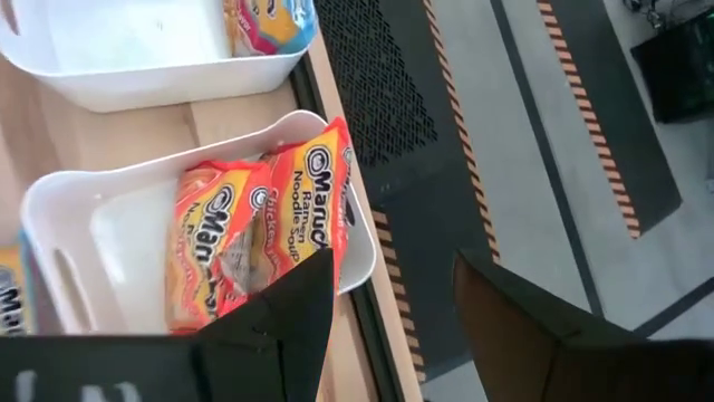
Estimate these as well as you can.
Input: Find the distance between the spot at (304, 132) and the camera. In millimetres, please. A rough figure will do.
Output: 283 millimeters
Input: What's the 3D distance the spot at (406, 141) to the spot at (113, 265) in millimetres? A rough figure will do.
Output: 540 millimeters
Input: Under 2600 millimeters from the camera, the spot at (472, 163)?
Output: yes
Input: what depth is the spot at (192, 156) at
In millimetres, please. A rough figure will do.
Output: 270 millimeters
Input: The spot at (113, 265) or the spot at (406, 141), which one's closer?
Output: the spot at (113, 265)
